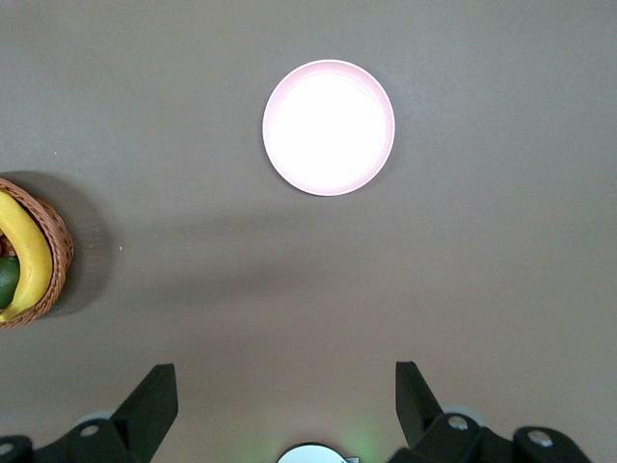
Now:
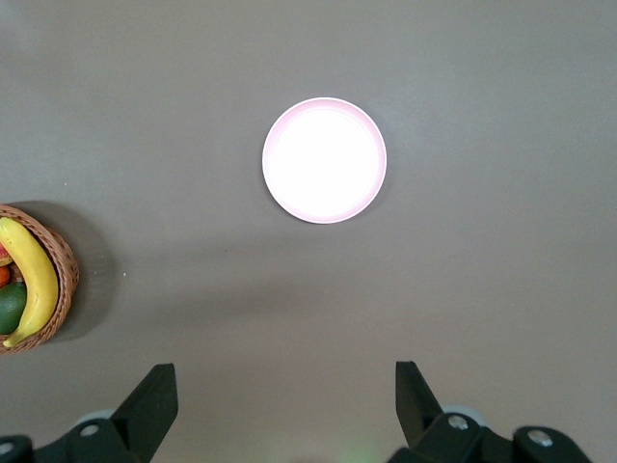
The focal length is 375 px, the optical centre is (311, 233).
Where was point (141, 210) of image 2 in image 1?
[136, 181]
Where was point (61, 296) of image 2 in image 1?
[55, 270]
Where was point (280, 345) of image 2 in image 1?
[281, 321]
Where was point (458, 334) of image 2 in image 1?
[465, 310]
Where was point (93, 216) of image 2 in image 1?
[85, 187]
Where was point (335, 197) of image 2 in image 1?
[340, 167]
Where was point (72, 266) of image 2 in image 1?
[66, 240]
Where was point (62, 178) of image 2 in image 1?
[51, 147]
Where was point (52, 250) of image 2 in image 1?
[44, 223]
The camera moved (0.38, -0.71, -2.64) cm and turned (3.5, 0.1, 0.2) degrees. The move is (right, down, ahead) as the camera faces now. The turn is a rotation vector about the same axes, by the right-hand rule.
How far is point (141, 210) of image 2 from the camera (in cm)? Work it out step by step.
Same point in image 1: (136, 181)
Lens distortion: small
With the camera's turn undone = (136, 181) rotated by (-3.5, -0.1, -0.2) degrees = (136, 205)
Parallax in x = 136 - 141 = -5 px, too small to triangulate
Depth by eye ≈ 62.8 cm
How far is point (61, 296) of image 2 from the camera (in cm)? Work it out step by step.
Same point in image 1: (55, 270)
Lens distortion: small
With the camera's turn undone = (55, 270) rotated by (-3.5, -0.1, -0.2) degrees = (52, 294)
Parallax in x = 52 - 61 = -9 px, too small to triangulate
Depth by eye ≈ 58.6 cm
